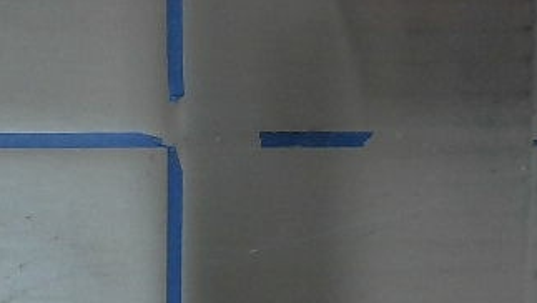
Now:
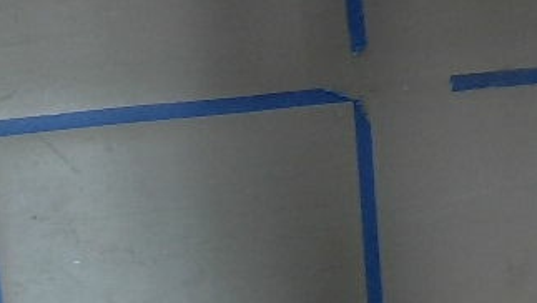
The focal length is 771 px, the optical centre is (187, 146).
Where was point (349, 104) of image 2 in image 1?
[163, 149]
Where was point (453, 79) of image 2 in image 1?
[262, 135]
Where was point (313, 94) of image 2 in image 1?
[130, 137]
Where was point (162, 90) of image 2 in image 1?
out of view
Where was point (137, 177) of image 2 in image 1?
out of view
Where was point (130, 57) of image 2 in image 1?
out of view
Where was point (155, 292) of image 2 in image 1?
out of view
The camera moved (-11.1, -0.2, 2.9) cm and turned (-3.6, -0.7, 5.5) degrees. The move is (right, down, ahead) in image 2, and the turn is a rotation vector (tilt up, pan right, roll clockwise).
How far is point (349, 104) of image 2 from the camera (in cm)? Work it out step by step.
Match in image 1: (163, 149)
Lens distortion: small
Corrected for the turn = (163, 149) rotated by (3.6, 0.7, -5.5) degrees = (170, 102)
Shift in x = 170 - 349 = -179 px
Pixels from centre = 170 - 187 = -17 px
Depth = (focal length * move right - pixels from centre * move ahead) / shift = (771 * (-11.1) - (-17) * 2.9) / (-179) = (-8558.1 - (-49.3)) / (-179) = -8508.8 / (-179) = 47.5 cm
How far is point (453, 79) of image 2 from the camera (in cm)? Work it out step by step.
Match in image 1: (262, 135)
Lens distortion: small
Corrected for the turn = (262, 135) rotated by (3.6, 0.7, -5.5) degrees = (268, 79)
Shift in x = 268 - 453 = -185 px
Pixels from centre = 268 - 187 = 81 px
Depth = (focal length * move right - pixels from centre * move ahead) / shift = (771 * (-11.1) - 81 * 2.9) / (-185) = (-8558.1 - 234.9) / (-185) = -8793 / (-185) = 47.5 cm
